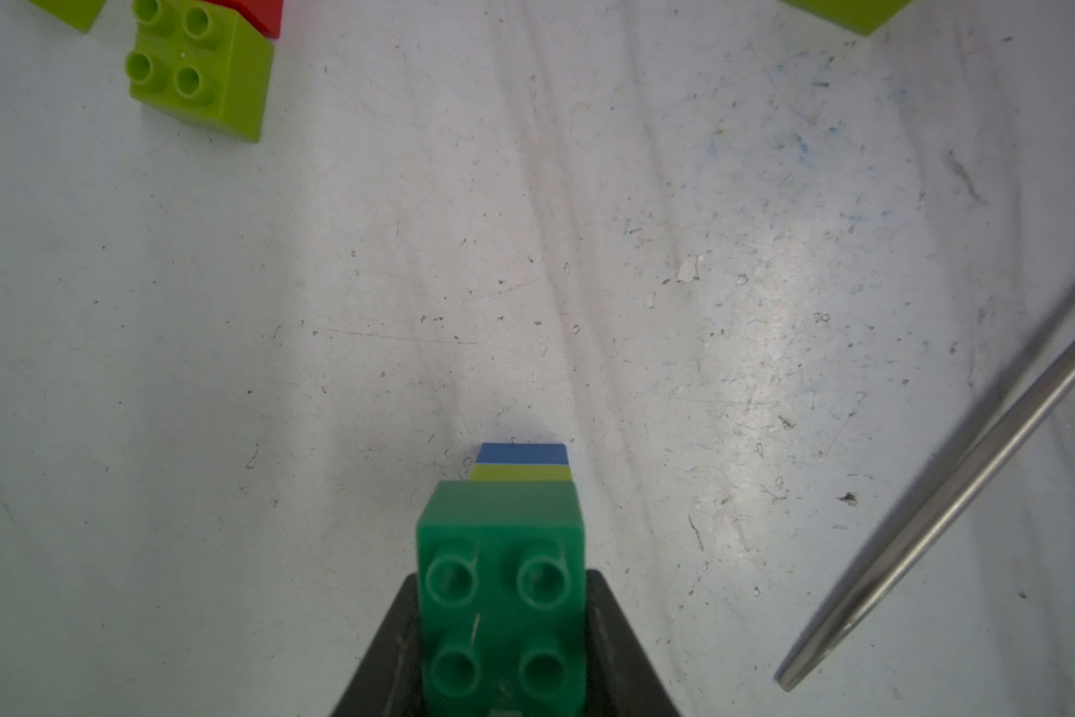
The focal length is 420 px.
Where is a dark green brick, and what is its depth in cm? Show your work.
Pixel: (501, 586)
Edge pixels: (418, 593), (586, 593)
Apparent span = 586 - 418 = 168 px
Actual span ≈ 2.9 cm
Distance = focal length · actual span / apparent span = 420 · 2.9 / 168 = 7.2 cm
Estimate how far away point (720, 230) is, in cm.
13.8
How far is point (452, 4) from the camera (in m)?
0.133
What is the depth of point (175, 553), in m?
0.161
